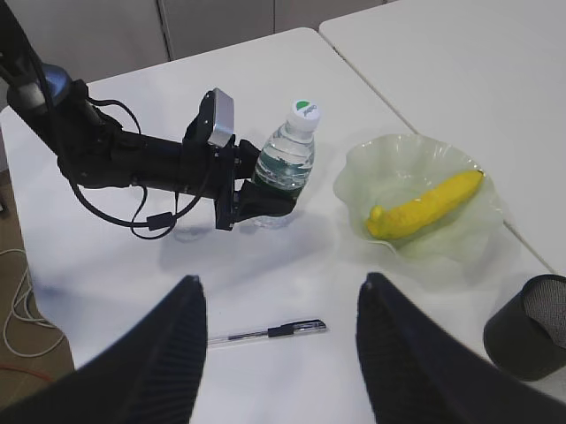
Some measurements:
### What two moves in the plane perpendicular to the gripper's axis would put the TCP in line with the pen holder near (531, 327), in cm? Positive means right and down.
[24.7, 21.9]

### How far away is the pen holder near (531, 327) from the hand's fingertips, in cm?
40.0

